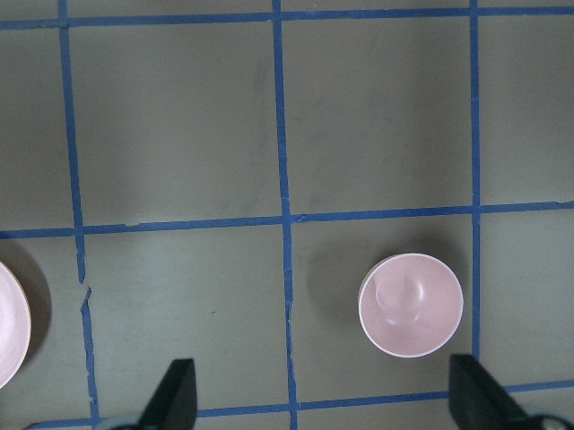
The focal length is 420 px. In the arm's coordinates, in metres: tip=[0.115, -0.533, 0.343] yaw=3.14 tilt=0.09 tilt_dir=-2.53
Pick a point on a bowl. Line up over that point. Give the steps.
Bowl: at (411, 300)
Where the gripper would land: (281, 249)
Gap right in the picture ~ 0.158 m
Gap up in the picture ~ -0.070 m
Picture right, in the arm's axes = (cos(yaw), sin(yaw)) = (cos(3.14), sin(3.14)) = (-1.000, 0.002)
Picture up, in the arm's axes = (-sin(yaw), cos(yaw)) = (-0.002, -1.000)
Move = gap right * picture right + gap up * picture up = 0.158 * (-1.000, 0.002) + (-0.070) * (-0.002, -1.000) = (-0.158, 0.070) m
New position = tip + move = (0.115, -0.533) + (-0.158, 0.070) = (-0.043, -0.463) m
Distance to move = sqrt((-0.158)**2 + 0.070**2) = 0.173 m
Lined up already (within 0.02 m)? 0.173 >= 0.02, so no
